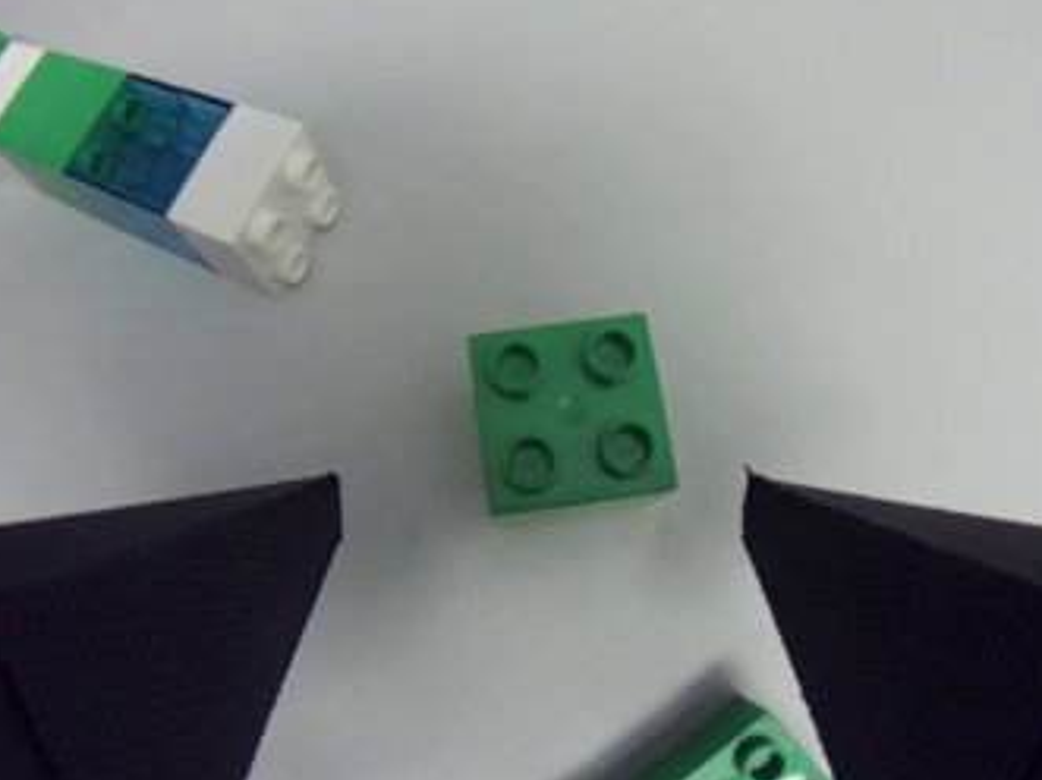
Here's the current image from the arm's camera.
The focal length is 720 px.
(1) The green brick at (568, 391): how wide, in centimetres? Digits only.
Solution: 3.1
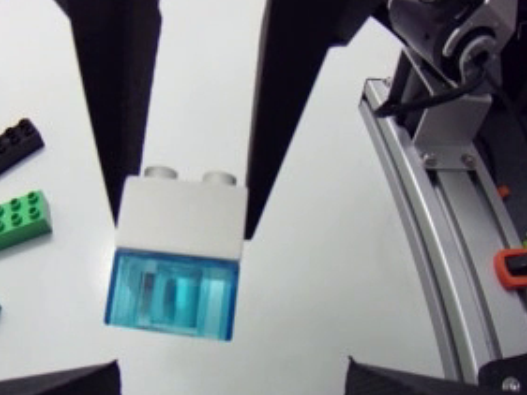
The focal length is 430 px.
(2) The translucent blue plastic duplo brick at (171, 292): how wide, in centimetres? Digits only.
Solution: 1.9
